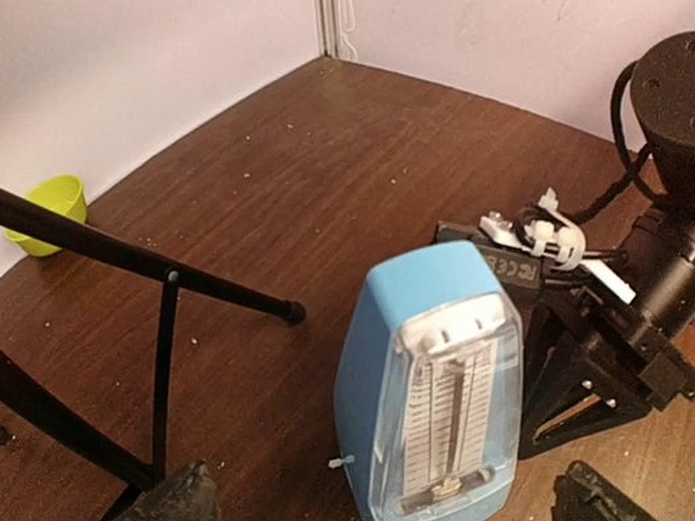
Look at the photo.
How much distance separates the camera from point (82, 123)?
48.4cm
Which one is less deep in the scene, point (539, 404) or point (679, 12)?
point (539, 404)
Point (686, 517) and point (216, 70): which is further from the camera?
point (216, 70)
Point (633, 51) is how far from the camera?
46.9cm
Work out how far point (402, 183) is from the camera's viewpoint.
47.6cm
